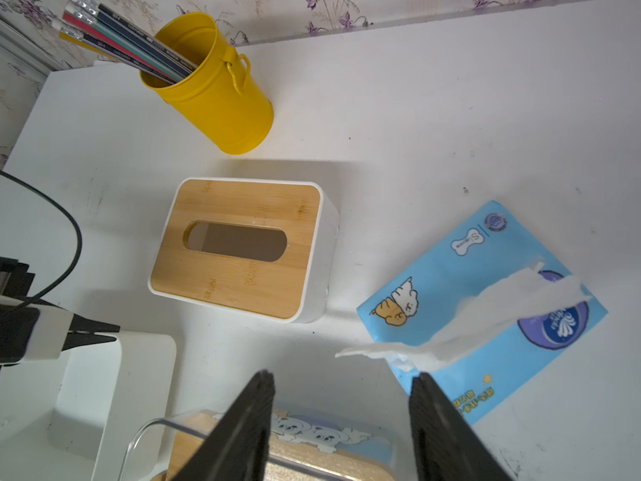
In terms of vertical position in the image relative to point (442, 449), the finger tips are further up.
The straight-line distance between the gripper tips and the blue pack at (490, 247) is 6 in.
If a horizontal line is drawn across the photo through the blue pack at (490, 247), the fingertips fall below it.
